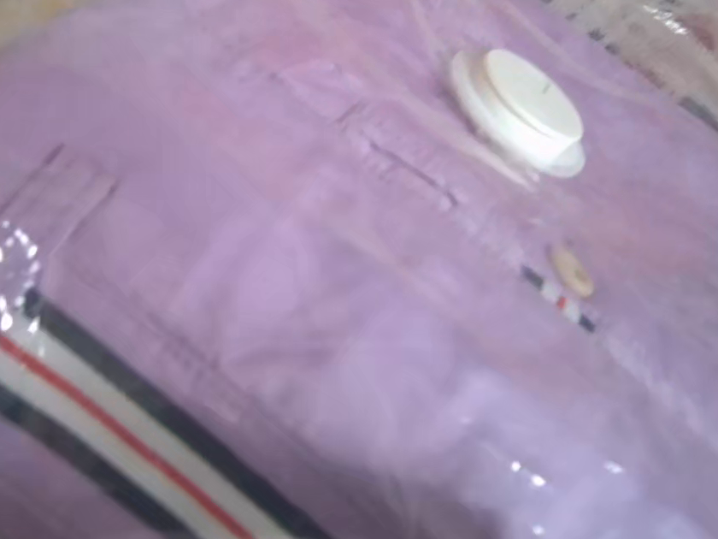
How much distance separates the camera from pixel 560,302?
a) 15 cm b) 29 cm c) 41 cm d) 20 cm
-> a)
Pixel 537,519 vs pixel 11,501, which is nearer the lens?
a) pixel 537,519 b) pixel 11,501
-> b)
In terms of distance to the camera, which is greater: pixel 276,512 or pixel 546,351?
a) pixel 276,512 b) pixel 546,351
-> b)
